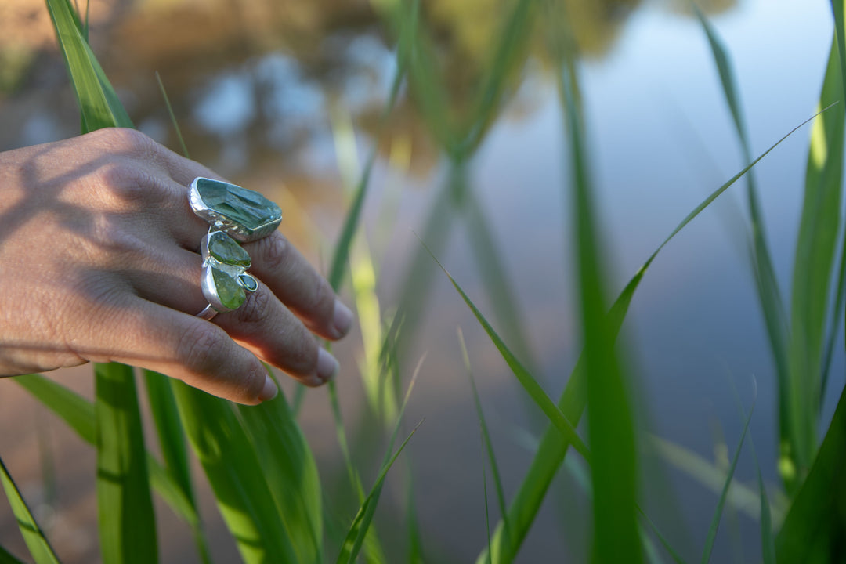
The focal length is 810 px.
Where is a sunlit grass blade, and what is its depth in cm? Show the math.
Pixel: (486, 440)
Edges: (460, 329), (506, 532)
Span in pixels = sqrt((506 - 460)^2 + (532 - 329)^2) = 208 px
True span: about 6.3 cm
Depth = focal length * true span / span in pixels = 810 * 6.3 / 208 = 24.5 cm
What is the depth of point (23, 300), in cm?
26.0
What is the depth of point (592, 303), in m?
0.14
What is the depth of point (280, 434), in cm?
26.4
